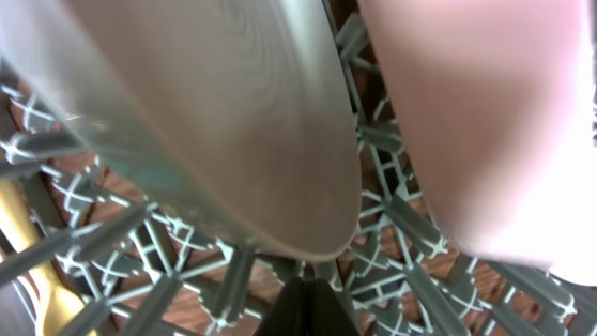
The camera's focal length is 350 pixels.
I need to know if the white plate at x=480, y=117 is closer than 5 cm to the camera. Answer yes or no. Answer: No
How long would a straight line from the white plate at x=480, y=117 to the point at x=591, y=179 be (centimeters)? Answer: 6.2
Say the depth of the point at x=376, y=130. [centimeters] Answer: 21.6
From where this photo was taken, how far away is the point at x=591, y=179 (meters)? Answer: 0.124
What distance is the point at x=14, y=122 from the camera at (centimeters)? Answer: 22.2
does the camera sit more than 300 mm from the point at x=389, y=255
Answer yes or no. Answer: No
